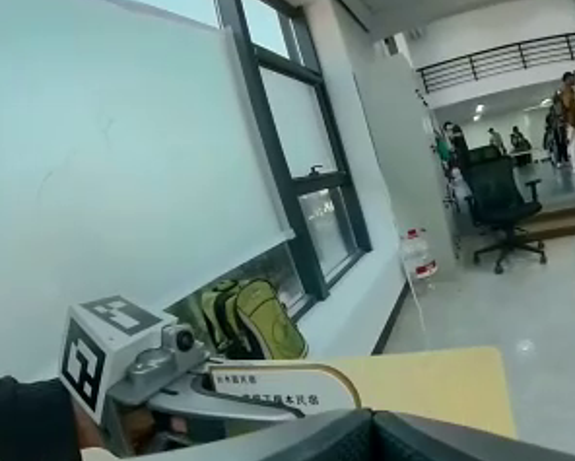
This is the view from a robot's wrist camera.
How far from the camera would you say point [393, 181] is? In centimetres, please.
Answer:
216 cm.
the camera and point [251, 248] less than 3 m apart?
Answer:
Yes.
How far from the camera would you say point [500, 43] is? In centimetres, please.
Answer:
363 cm.
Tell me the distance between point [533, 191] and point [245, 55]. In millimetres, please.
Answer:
2269 mm.
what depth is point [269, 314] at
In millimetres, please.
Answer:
1028 mm.
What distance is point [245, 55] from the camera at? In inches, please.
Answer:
62 in.
